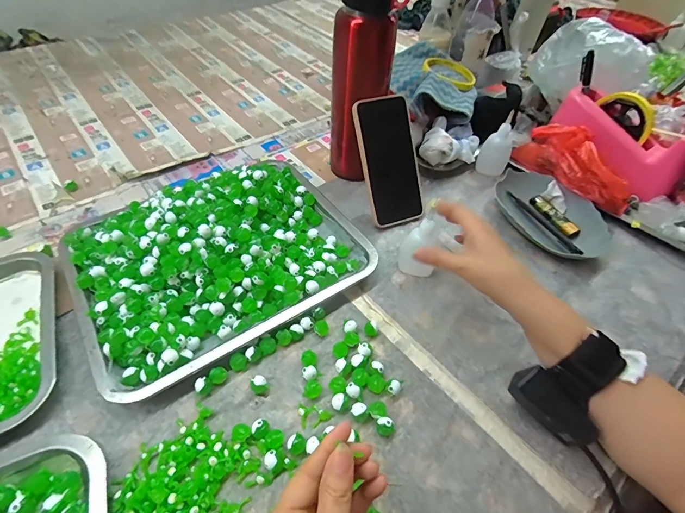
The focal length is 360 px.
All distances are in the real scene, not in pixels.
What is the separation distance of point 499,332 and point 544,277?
0.107 metres

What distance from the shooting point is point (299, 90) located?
741 mm

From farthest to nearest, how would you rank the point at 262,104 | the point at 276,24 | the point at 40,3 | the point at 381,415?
the point at 40,3, the point at 276,24, the point at 262,104, the point at 381,415

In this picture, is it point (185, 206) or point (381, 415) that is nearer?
point (381, 415)

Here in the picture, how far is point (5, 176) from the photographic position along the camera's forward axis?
0.524 metres

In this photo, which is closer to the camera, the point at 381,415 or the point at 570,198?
the point at 381,415

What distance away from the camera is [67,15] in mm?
1636

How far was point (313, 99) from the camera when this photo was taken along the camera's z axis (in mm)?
719

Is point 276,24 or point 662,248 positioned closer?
point 662,248

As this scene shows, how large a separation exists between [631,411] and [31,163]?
78.8 cm

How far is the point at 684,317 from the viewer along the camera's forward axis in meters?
0.417

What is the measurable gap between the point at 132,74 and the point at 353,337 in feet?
2.382

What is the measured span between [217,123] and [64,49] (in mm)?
452

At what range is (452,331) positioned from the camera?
0.396 meters

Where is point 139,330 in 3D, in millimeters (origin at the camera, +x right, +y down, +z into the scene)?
(-194, 70, 349)

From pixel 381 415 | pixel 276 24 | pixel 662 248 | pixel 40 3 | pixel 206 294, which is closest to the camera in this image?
pixel 381 415

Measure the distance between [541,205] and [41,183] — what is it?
71.6 cm

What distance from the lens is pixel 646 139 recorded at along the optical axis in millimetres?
525

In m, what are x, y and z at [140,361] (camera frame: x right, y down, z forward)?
(-0.190, 0.098, 0.343)

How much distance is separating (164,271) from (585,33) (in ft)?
2.196

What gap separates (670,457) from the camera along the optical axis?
0.287 meters

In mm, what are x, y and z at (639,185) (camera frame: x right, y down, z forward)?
(443, -107, 545)

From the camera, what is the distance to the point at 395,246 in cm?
47.5
